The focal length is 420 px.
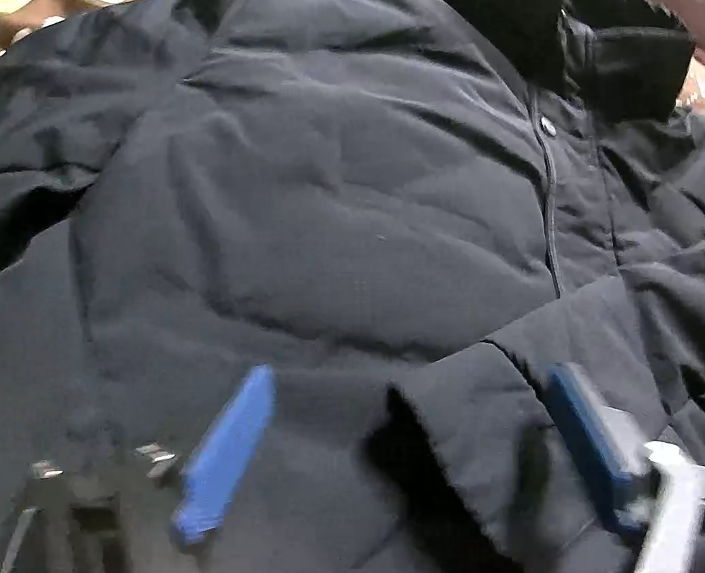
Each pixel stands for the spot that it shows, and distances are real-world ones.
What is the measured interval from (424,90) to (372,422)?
15.4 centimetres

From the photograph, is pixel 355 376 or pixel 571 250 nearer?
pixel 355 376

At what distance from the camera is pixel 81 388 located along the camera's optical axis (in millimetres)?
99

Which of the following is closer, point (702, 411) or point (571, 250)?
point (702, 411)

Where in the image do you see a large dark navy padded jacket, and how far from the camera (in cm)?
[336,177], 15.7 cm

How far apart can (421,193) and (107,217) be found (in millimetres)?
122

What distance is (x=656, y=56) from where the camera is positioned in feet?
0.739

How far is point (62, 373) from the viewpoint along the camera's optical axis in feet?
0.322

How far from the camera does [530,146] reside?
0.205 meters

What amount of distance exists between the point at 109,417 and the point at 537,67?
0.996 feet

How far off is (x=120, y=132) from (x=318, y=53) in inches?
3.96

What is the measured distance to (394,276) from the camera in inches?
5.89

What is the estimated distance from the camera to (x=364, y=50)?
188mm

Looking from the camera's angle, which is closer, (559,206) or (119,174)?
(119,174)

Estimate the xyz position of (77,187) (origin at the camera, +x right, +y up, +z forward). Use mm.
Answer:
(-101, 33, 125)

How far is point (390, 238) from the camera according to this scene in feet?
0.509

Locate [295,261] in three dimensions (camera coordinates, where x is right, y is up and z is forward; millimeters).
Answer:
(-19, 8, 140)

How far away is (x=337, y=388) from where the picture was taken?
127 millimetres
